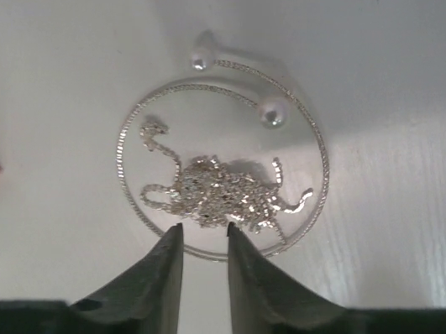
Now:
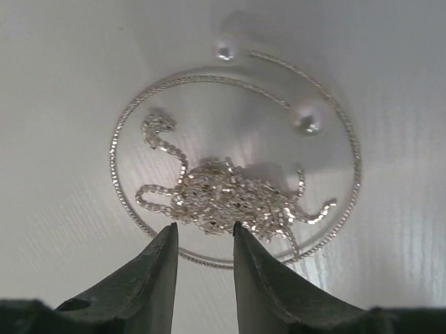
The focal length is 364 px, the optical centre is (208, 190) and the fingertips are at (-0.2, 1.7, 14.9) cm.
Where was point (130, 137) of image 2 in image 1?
[132, 142]
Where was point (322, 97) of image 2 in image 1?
[283, 95]
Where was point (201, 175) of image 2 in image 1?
[193, 172]
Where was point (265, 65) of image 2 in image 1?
[235, 71]
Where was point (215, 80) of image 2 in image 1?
[195, 88]
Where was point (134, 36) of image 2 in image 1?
[129, 56]
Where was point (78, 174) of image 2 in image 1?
[92, 179]
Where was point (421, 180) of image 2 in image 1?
[382, 164]
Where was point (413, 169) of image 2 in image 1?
[372, 155]
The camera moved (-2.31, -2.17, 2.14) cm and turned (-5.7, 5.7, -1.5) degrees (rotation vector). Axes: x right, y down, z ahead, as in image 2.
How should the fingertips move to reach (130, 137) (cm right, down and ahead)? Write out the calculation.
Same point in image 1: (132, 142)
Lens distortion: small
Without the rotation = (132, 142) rotated by (5.7, -5.7, 1.5) degrees = (93, 100)
Parallax in x = 93 - 130 = -37 px
Pixels from centre = 93 - 208 = -115 px
Depth = (focal length * move right - pixels from centre * move ahead) / parallax = (364 * (-2.31) - (-115) * 2.14) / (-37) = (-840.84 - (-246.1)) / (-37) = -594.74 / (-37) = 16.1 cm
Right of the camera = (x - centre x) * depth / focal length = (130 - 208) * 16.1 / 364 = -3.5 cm
Down from the camera = (y - centre y) * depth / focal length = (137 - 190) * 16.1 / 364 = -2.3 cm
Offset = (right, down, depth) - fingertips = (-3.5, -2.3, 16.1) - (-0.2, 1.7, 14.9) = (-3.3, -4.0, 1.2) cm
Would the fingertips close on that exact spot? no
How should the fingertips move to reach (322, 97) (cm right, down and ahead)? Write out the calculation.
Same point in image 1: (283, 95)
Lens distortion: small
Without the rotation = (283, 95) rotated by (5.7, -5.7, 1.5) degrees = (251, 59)
Parallax in x = 251 - 322 = -71 px
Pixels from centre = 251 - 208 = 43 px
Depth = (focal length * move right - pixels from centre * move ahead) / parallax = (364 * (-2.31) - 43 * 2.14) / (-71) = (-840.84 - 92.02) / (-71) = -932.86 / (-71) = 13.1 cm
Right of the camera = (x - centre x) * depth / focal length = (322 - 208) * 13.1 / 364 = 4.1 cm
Down from the camera = (y - centre y) * depth / focal length = (97 - 190) * 13.1 / 364 = -3.3 cm
Offset = (right, down, depth) - fingertips = (4.1, -3.3, 13.1) - (-0.2, 1.7, 14.9) = (4.3, -5.0, -1.8) cm
Would the fingertips close on that exact spot? no
